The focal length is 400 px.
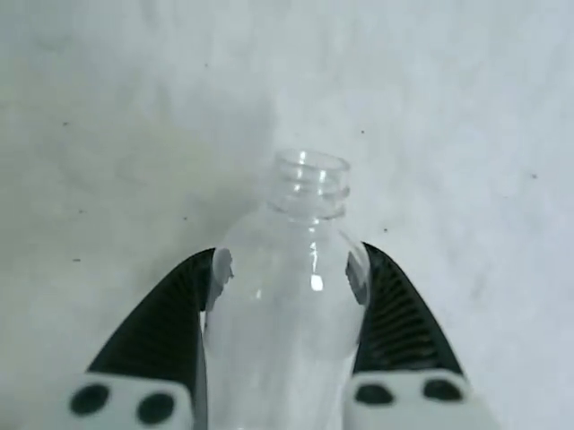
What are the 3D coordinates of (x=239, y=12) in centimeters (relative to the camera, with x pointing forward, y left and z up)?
(12.9, 1.8, 6.4)

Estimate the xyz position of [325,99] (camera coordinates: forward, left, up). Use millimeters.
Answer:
(137, -10, 39)

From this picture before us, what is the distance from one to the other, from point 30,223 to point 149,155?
4.4 centimetres

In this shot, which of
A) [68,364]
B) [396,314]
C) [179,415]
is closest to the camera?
[179,415]

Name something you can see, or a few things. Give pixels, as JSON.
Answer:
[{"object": "uncapped bottle", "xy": [284, 313]}]

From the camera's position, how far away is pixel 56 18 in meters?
0.123

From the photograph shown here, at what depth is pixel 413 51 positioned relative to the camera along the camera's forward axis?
0.447ft

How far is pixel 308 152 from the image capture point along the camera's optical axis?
0.138m

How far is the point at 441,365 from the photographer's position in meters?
0.086

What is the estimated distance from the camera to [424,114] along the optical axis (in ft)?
0.460

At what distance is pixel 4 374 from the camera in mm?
140

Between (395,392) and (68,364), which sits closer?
(395,392)

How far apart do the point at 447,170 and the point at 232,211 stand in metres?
0.077

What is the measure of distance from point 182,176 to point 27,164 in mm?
48

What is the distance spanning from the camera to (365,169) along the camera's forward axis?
142mm

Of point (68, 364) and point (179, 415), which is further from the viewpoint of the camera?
point (68, 364)

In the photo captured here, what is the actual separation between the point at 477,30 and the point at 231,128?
0.293 ft

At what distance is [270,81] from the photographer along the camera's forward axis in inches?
5.27
